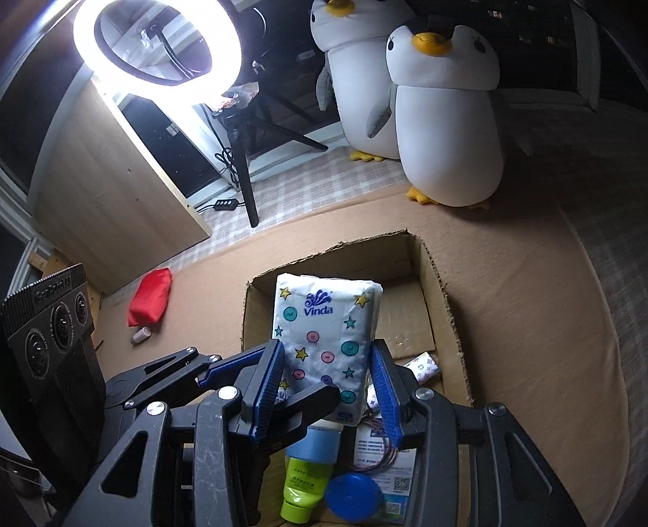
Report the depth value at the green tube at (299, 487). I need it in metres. Depth: 0.165 m.
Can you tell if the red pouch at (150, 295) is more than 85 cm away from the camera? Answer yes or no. No.
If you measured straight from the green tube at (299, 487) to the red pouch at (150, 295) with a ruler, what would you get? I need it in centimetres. I'd say 39.5 cm.
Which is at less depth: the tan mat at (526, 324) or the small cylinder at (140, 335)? The tan mat is closest.
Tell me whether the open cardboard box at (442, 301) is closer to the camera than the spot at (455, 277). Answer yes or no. Yes.
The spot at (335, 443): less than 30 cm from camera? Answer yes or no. Yes.
